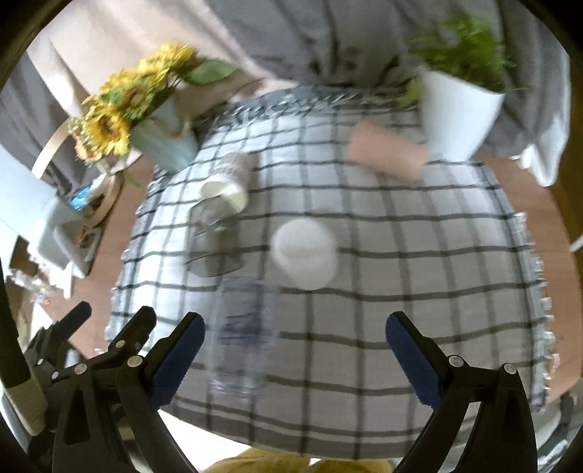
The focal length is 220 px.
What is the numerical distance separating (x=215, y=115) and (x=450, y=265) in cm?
54.4

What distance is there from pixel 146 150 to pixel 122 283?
0.848ft

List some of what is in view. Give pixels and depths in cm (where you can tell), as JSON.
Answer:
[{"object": "grey clear cup", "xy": [213, 240]}, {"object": "white plant pot", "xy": [455, 116], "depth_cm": 21.2}, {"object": "pink cup", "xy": [386, 154], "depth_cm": 25.7}, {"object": "paper cup", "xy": [227, 185], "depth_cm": 27.6}, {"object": "white cup", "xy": [306, 251], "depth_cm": 20.7}]

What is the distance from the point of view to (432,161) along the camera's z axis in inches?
11.52

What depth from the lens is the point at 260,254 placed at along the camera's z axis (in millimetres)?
286

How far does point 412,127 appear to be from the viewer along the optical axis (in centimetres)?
33.3

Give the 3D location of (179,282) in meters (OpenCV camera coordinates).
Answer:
(-0.168, 0.047, 0.297)

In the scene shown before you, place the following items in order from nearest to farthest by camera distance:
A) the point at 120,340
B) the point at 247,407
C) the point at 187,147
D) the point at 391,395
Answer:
the point at 120,340 → the point at 391,395 → the point at 247,407 → the point at 187,147

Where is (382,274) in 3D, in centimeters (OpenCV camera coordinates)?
(10.1, 2.8, 24.1)

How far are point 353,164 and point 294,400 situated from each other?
1.080ft

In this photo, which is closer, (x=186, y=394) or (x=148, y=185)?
(x=186, y=394)

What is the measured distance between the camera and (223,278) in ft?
0.930

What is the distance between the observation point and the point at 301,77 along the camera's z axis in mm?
372

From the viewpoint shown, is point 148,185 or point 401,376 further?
point 148,185

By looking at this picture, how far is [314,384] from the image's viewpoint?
0.205 metres

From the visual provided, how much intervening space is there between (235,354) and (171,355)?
0.185m

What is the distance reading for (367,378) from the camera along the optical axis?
0.195 metres

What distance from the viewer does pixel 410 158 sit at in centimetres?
24.5
